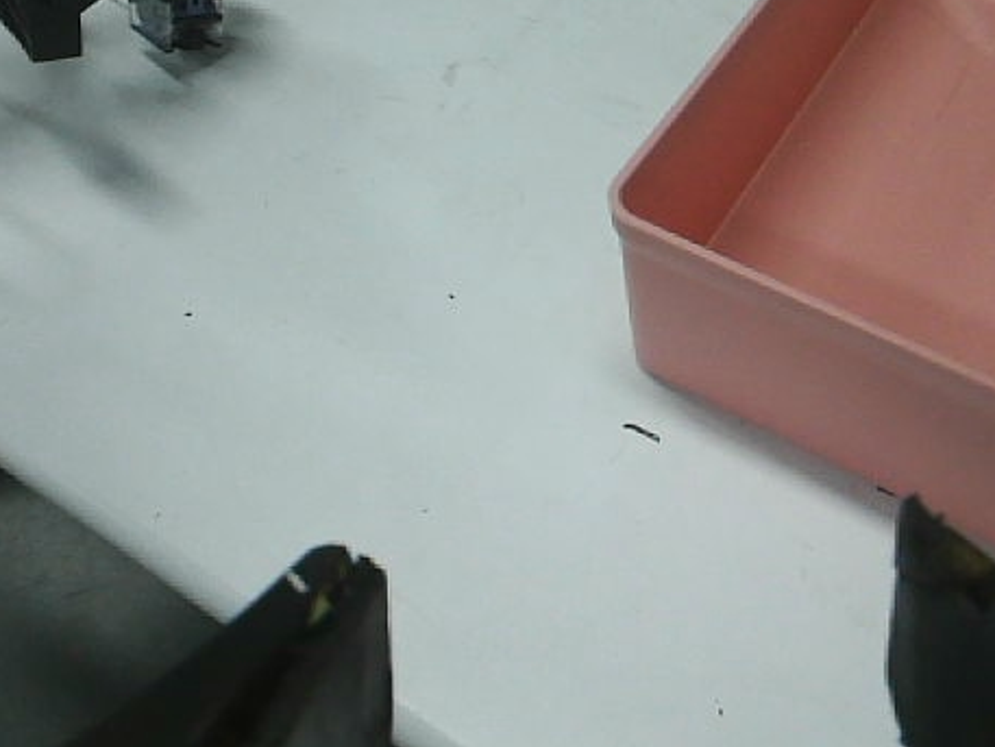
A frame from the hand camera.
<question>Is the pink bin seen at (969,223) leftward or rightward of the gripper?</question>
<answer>To grasp the pink bin seen at (969,223), the jaws have to slide right.</answer>
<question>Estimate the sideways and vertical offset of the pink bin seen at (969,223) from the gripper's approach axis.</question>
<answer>The sideways and vertical offset from the gripper's axis to the pink bin seen at (969,223) is 0.151 m to the right and 0.053 m down.</answer>
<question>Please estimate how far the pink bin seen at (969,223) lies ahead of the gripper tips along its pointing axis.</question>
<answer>Ignoring sideways offset, the pink bin seen at (969,223) is ahead of the fingertips along the gripper's pointing direction by 0.360 m.</answer>
